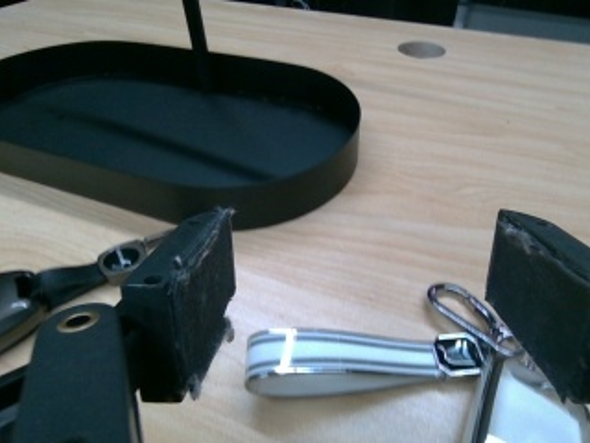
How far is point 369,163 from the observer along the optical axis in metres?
0.259

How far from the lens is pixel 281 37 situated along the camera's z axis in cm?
45.0

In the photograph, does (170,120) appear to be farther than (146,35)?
No

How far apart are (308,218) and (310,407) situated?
0.102m

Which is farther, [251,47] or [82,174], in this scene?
[251,47]

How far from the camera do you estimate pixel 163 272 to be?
0.237ft

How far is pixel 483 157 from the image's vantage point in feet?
0.844

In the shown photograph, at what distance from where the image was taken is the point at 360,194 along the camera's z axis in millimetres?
234

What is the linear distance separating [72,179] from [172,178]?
0.175ft

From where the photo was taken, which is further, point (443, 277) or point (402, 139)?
point (402, 139)

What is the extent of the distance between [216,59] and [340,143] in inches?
4.99

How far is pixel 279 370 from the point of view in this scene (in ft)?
0.442

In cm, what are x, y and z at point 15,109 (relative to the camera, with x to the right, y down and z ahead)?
(-21.8, -8.7, 33.1)

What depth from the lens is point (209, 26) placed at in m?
0.486

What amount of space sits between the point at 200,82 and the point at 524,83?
11.05 inches

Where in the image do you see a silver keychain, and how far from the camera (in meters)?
[345,355], 0.140 meters

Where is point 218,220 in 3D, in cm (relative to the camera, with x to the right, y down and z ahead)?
(-1.7, 0.0, 9.3)

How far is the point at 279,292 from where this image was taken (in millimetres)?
186
